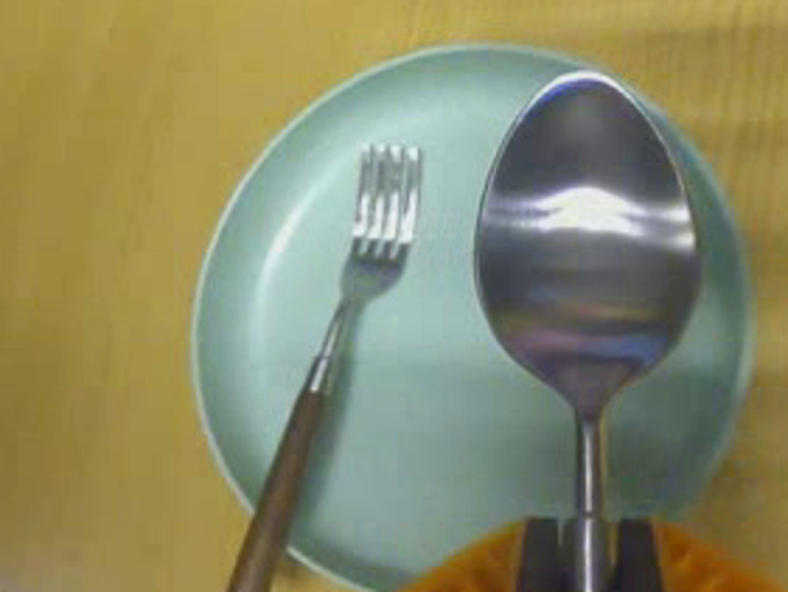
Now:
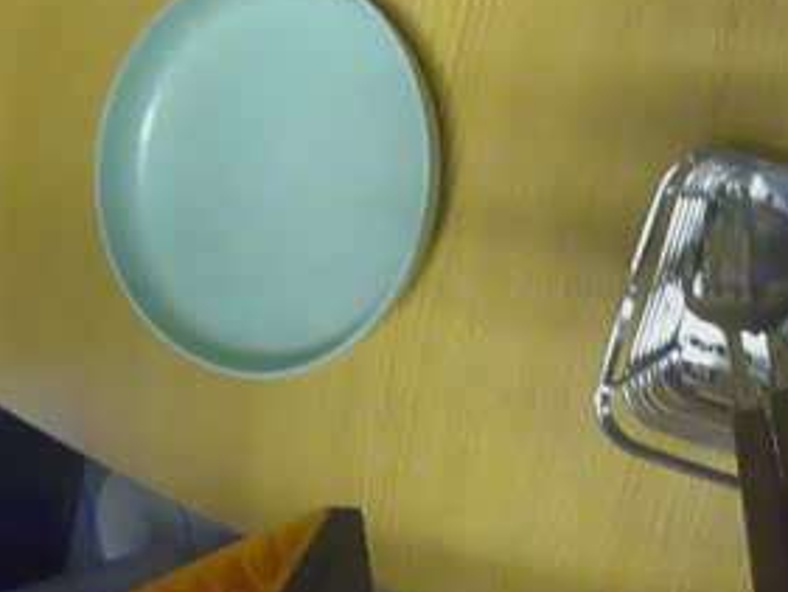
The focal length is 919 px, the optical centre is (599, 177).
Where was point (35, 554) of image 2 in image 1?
out of view
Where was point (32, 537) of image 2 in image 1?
out of view
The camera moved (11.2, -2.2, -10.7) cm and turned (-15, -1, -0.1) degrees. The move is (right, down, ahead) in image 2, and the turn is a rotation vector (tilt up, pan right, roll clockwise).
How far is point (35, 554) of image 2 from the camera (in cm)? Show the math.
Match in image 1: out of view, so can't triangulate
Depth ~ 124.9 cm
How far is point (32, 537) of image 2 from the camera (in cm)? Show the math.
Match in image 1: out of view, so can't triangulate
Depth ~ 124.1 cm
